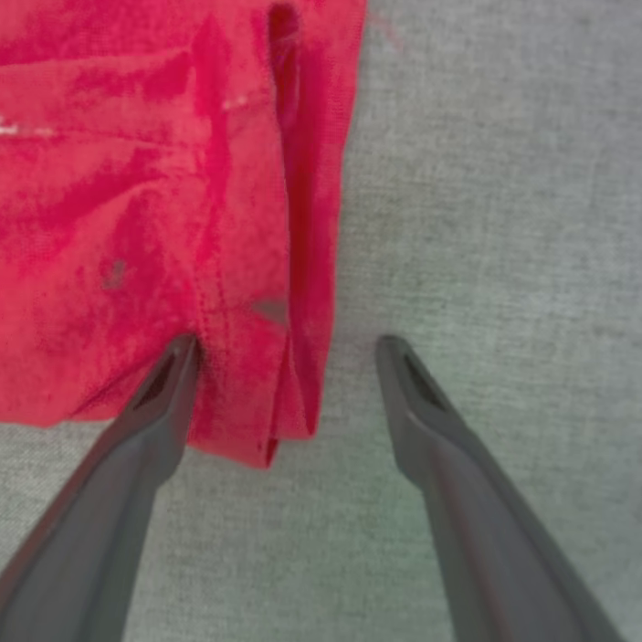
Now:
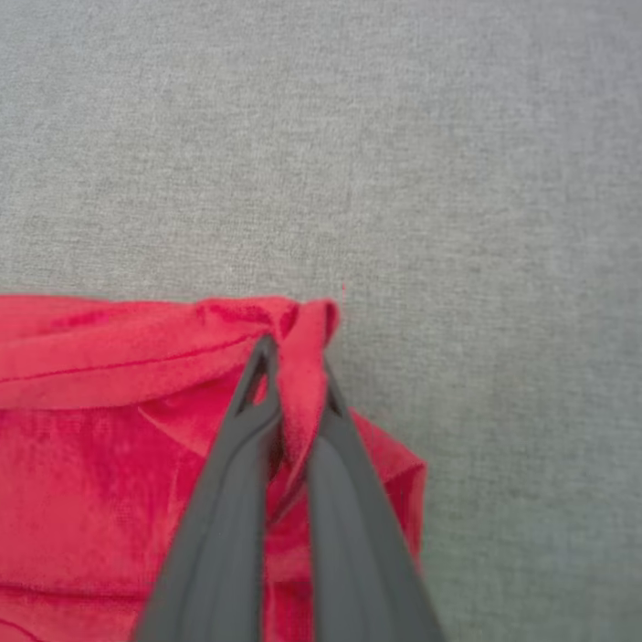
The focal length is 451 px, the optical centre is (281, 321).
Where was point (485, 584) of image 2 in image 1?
[550, 436]
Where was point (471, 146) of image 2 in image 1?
out of view
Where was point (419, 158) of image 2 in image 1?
out of view
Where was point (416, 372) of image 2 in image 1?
[492, 173]
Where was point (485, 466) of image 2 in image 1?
[568, 300]
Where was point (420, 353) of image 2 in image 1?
[498, 146]
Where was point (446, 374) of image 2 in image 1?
[531, 178]
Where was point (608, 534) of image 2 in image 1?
out of view
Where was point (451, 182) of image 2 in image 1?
out of view
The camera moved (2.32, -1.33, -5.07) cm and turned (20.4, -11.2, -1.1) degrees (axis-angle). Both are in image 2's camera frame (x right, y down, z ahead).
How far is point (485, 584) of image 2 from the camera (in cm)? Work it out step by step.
Match in image 1: (550, 436)
Lens distortion: small
With the camera's turn undone = (550, 436) rotated by (-20.4, 11.2, 1.1) degrees = (759, 685)
Shift in x = 759 - 485 = 274 px
Pixels from centre = 759 - 281 = 478 px
Depth = (focal length * move right - pixels from centre * move ahead) / shift = (451 * 2.32 - 478 * (-5.07)) / 274 = (1046.32 - (-2423.46)) / 274 = 3469.78 / 274 = 12.7 cm
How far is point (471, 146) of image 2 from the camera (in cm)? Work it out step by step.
Match in image 1: out of view, so can't triangulate
Depth ≈ 16.8 cm
